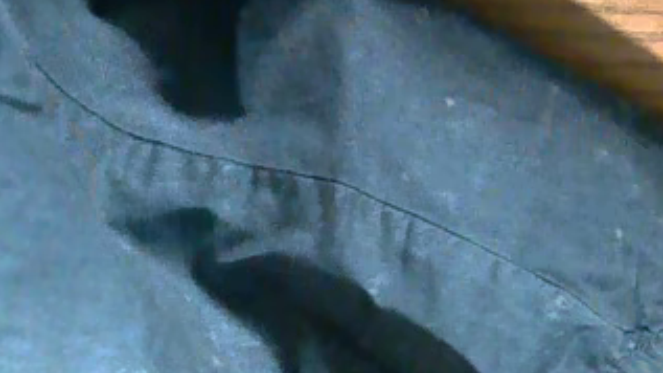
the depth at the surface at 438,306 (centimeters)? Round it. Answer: Roughly 18 cm
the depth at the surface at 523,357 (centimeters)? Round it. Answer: Roughly 18 cm
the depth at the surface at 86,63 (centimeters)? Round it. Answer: Roughly 16 cm
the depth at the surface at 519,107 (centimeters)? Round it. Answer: Roughly 15 cm
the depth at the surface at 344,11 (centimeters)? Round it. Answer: Roughly 15 cm
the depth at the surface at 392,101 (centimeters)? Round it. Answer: Roughly 16 cm
